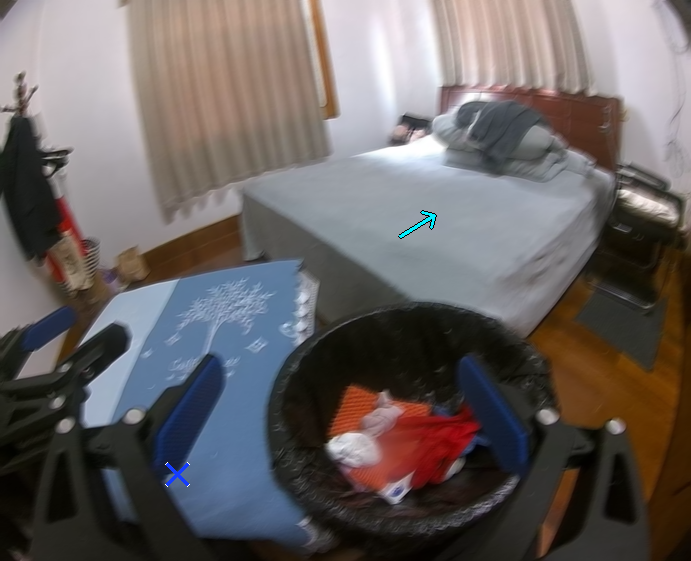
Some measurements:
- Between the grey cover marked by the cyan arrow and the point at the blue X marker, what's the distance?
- about 901 millimetres
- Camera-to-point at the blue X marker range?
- about 243 millimetres
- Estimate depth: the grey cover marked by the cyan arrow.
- about 860 millimetres
